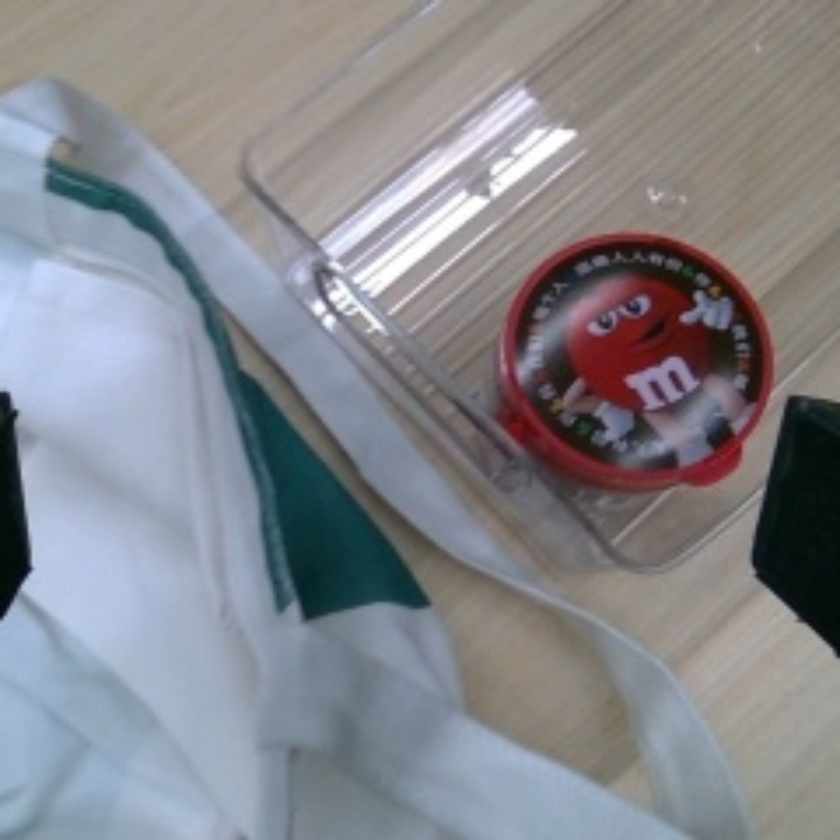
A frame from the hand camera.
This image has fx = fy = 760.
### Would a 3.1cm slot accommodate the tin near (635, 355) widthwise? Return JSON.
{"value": false}

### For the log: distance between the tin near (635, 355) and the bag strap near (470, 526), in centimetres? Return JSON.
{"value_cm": 8.5}

